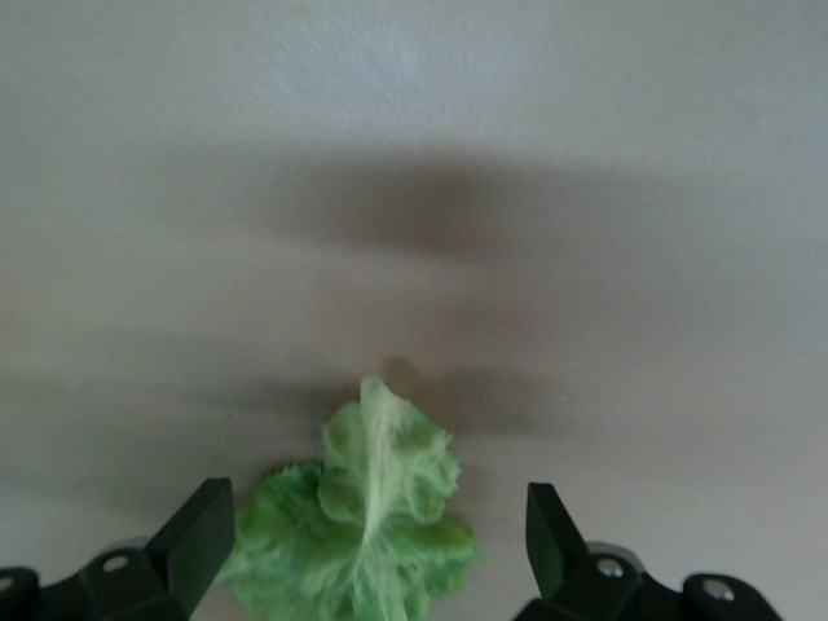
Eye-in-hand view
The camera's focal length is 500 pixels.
(1) Looking down the gripper's axis, how far ahead of the tips is the lettuce at column 370, row 542, in inches?
Solution: 1.9 in.
(2) Report the horizontal and vertical correction that brings the gripper in line with the lettuce at column 370, row 542. Measure in inches.
Solution: Left: 0.4 in, down: 1.9 in.
